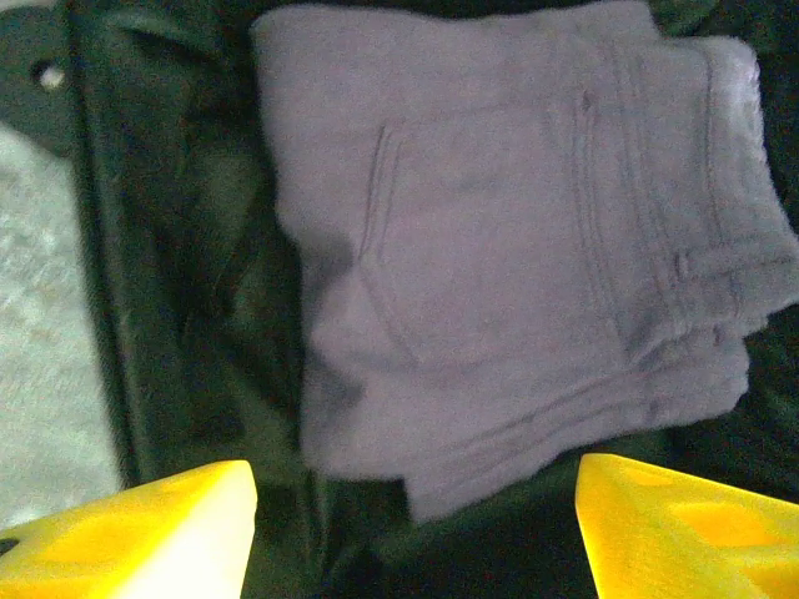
### Robot, how far forward along the gripper's pointing direction is the cloth at [528, 206] from your fingertips? [cm]
16.9 centimetres

### What horizontal-and-vertical displacement aligns the gripper with the cloth at [528, 206]? [cm]
right 5.7 centimetres, up 1.0 centimetres

